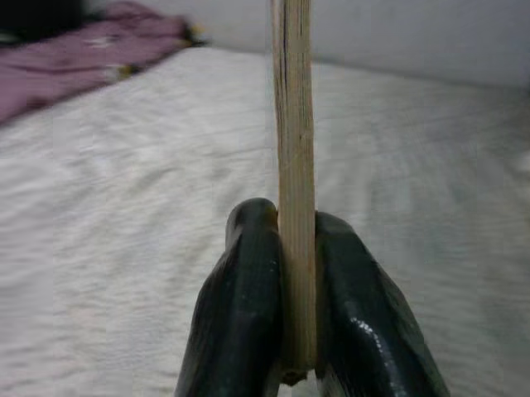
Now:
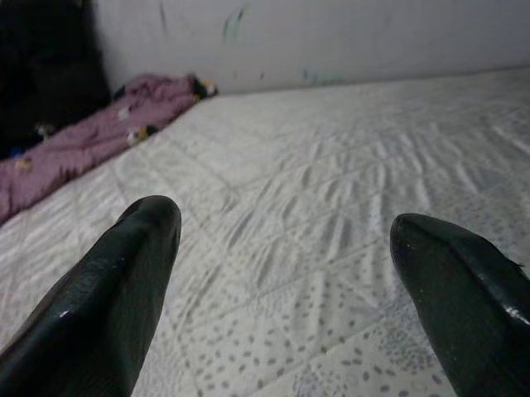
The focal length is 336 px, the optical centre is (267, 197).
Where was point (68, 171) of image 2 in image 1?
[36, 99]
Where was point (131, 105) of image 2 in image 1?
[111, 35]
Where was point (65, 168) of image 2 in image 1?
[32, 94]
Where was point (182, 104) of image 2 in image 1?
[170, 47]
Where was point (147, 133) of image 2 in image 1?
[130, 72]
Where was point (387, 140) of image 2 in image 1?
[376, 135]
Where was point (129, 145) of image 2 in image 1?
[108, 82]
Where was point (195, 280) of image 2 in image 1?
[185, 246]
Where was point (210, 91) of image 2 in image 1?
[200, 39]
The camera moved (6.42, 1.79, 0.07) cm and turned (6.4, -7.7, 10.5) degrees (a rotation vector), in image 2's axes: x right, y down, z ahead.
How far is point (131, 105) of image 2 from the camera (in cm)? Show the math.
In image 1: (111, 35)
Lens distortion: small
Without the rotation = (111, 35) rotated by (-6.4, 7.7, -10.5) degrees = (147, 110)
Disparity in x = 147 - 131 = 16 px
Pixels from centre = 147 - 267 = -120 px
Depth = (focal length · move right - pixels from centre · move ahead) / disparity = (336 · 6.42 - (-120) · 0.07) / 16 = (2157.12 - (-8.4)) / 16 = 2165.52 / 16 = 135.3 cm
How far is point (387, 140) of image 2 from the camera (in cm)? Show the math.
In image 1: (376, 135)
Lens distortion: small
Without the rotation = (376, 135) rotated by (-6.4, 7.7, -10.5) degrees = (415, 147)
Disparity in x = 415 - 387 = 28 px
Pixels from centre = 415 - 267 = 148 px
Depth = (focal length · move right - pixels from centre · move ahead) / disparity = (336 · 6.42 - 148 · 0.07) / 28 = (2157.12 - 10.36) / 28 = 2146.76 / 28 = 76.7 cm
